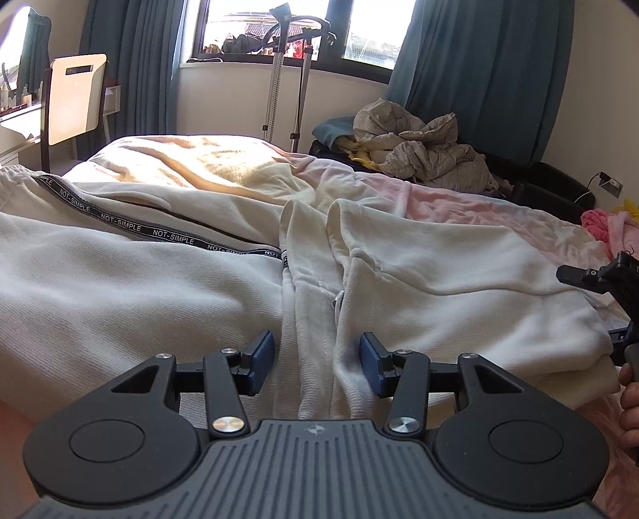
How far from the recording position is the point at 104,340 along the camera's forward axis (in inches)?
4.28

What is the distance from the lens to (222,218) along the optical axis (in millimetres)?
265

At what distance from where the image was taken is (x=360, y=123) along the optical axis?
1257mm

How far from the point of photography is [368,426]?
2.38 inches

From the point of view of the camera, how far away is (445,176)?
45.23 inches

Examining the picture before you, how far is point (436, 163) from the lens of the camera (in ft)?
3.737

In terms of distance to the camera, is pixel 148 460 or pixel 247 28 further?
pixel 247 28

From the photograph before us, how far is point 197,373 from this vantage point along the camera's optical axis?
0.092m

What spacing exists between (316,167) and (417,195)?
0.186 metres

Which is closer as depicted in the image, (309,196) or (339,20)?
(309,196)

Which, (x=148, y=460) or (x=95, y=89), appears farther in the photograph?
(x=95, y=89)

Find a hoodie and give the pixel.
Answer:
(439, 279)

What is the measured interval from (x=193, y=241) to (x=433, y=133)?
1208 millimetres

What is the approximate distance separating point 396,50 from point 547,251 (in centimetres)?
155.3

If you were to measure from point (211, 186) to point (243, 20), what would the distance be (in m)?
1.724

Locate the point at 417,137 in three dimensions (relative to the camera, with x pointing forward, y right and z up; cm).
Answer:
(114.8, 43.1, 55.5)

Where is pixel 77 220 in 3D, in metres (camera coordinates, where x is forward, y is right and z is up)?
(0.194, -0.204, 0.039)

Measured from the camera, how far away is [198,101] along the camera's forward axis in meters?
1.404
